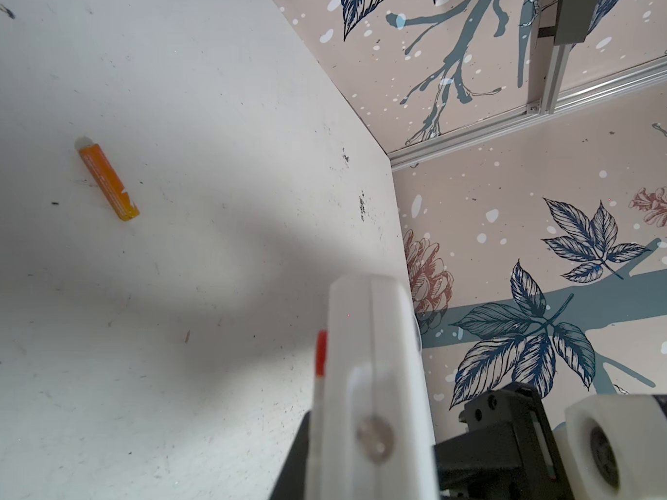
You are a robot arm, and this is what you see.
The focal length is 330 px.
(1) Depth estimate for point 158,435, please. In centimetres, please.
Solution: 20.4
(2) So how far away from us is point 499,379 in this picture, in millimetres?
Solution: 763
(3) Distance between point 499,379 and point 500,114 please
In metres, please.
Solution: 0.621
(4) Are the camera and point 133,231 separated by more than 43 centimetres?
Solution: No
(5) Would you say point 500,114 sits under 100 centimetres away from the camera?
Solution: Yes
